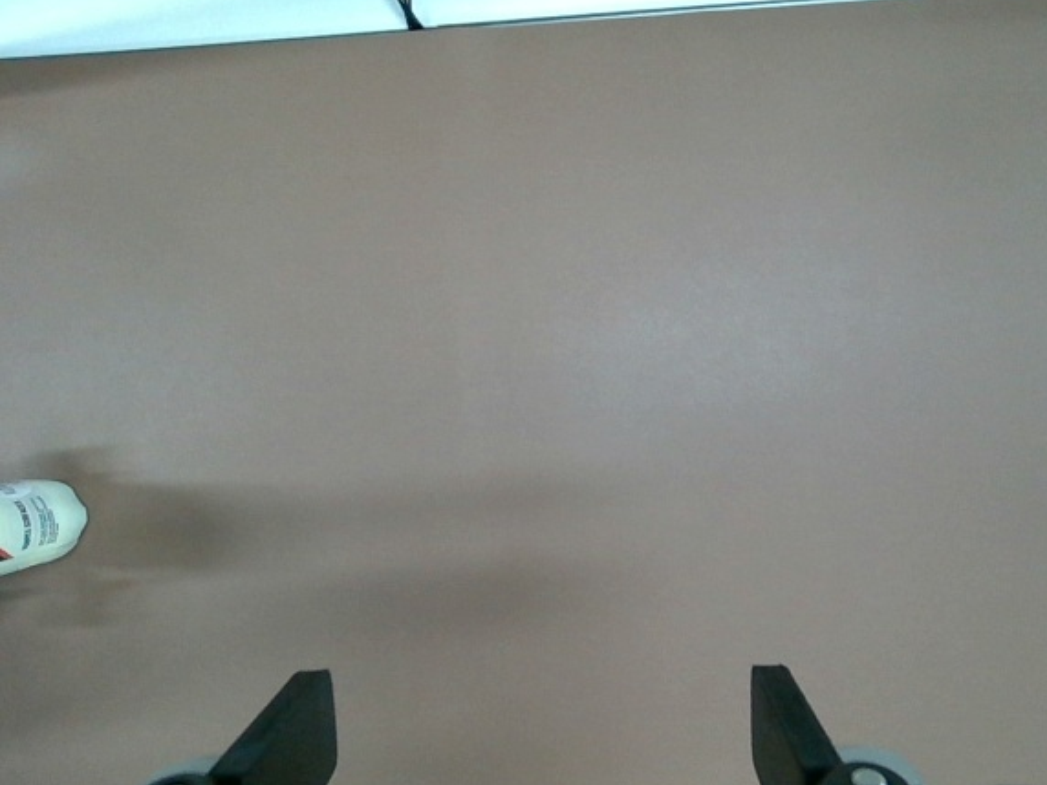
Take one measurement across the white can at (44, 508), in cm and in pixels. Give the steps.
Real size ≈ 6.6 cm
Opposite edges: (44, 480), (44, 562)
Apparent size = 562 - 480 = 82 px
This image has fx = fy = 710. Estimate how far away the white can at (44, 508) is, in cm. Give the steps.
Distance from the camera = focal length * real size / apparent size = 710 * 6.6 / 82 = 57.1 cm
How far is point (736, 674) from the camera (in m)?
0.620
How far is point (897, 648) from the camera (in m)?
0.616
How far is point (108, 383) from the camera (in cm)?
62.3
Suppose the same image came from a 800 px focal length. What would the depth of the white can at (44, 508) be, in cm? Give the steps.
Distance from the camera = focal length * real size / apparent size = 800 * 6.6 / 82 = 64.4 cm
